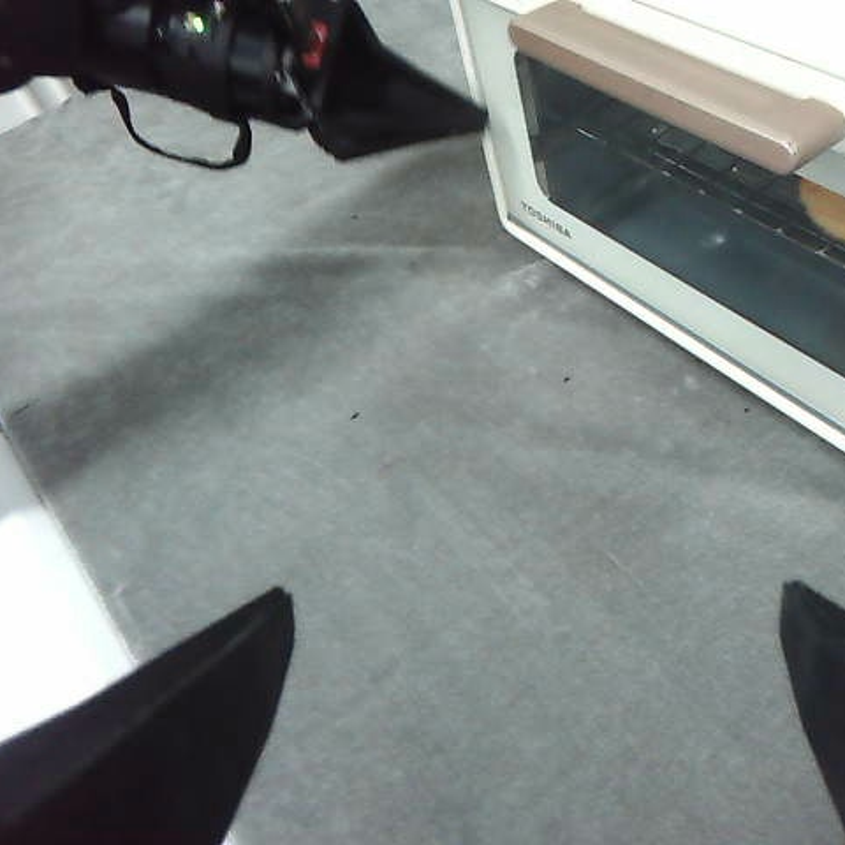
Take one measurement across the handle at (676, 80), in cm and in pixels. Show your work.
Real size ~ 2.4 cm
Opposite edges: (662, 119), (687, 55)
Apparent size = sqrt((687 - 662)**2 + (119 - 55)**2) = 69 px
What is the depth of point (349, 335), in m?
0.485
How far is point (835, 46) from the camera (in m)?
0.241
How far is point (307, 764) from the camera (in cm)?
33.9
